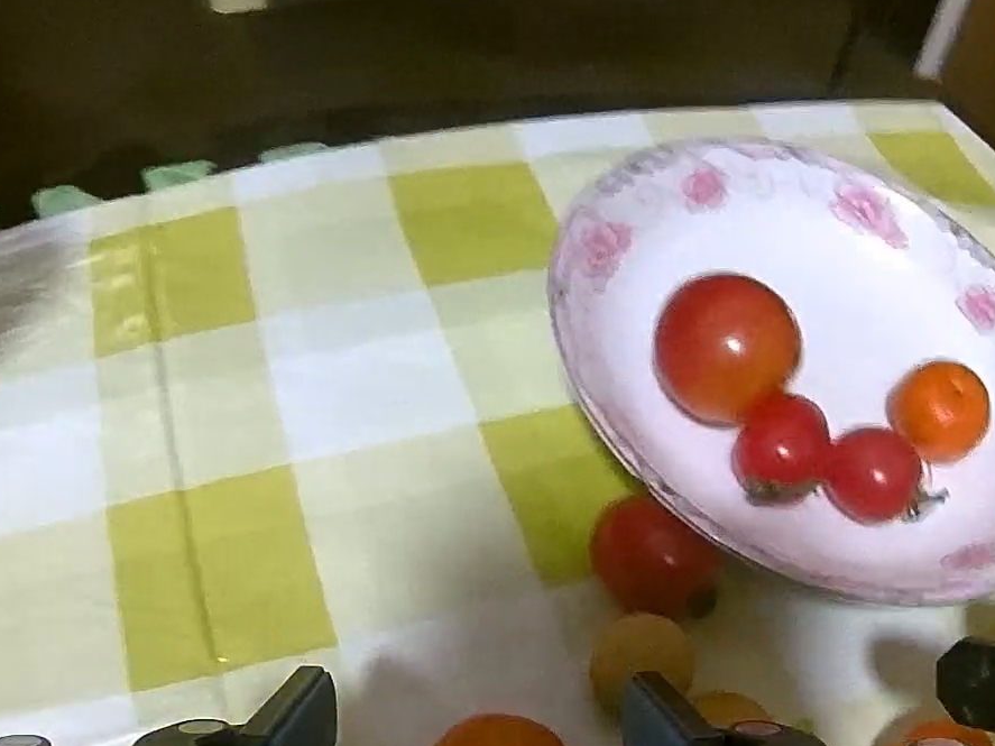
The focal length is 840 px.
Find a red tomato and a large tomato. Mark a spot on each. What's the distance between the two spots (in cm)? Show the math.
Red tomato: at (651, 552), depth ≈ 20.7 cm
Large tomato: at (726, 344), depth ≈ 22.1 cm
Offset in the image plane ≈ 6.1 cm
Depth offset = 22.1 - 20.7 = 1.4 cm
Total distance = √(offset in the image plane² + depth offset²) = √(6.1² + 1.4²) = 6.3 cm
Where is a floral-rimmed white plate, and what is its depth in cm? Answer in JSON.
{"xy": [606, 243], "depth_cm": 25.9}
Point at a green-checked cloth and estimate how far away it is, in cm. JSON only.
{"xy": [219, 434], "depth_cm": 24.0}
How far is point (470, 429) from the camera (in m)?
0.249
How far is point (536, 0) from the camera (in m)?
0.279
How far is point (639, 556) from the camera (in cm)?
20.7
